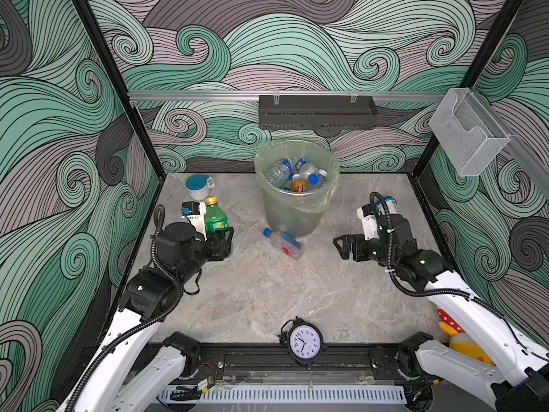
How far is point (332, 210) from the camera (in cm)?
109.6
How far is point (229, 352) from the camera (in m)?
0.78
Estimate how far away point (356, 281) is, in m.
0.91
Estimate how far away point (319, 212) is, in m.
0.85
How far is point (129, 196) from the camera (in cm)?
103.0
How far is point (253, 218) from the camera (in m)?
1.07
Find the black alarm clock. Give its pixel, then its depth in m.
(305, 342), 0.763 m
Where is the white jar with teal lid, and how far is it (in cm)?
(198, 186), 109.5 cm
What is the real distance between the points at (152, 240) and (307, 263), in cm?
59.3
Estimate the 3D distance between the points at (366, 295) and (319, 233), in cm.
27.6
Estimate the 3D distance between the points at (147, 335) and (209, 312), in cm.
40.7
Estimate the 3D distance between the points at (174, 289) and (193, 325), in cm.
42.1
